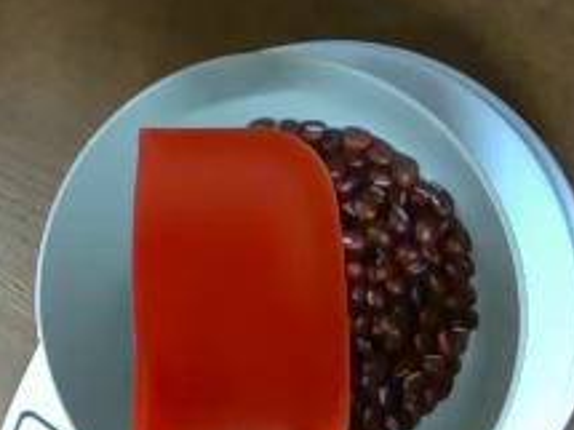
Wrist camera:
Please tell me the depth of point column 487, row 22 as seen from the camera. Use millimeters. 275mm
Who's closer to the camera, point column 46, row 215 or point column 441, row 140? Point column 441, row 140
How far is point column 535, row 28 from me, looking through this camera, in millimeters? 272mm
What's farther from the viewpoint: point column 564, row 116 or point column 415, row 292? Point column 564, row 116
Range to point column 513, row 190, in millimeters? 234mm
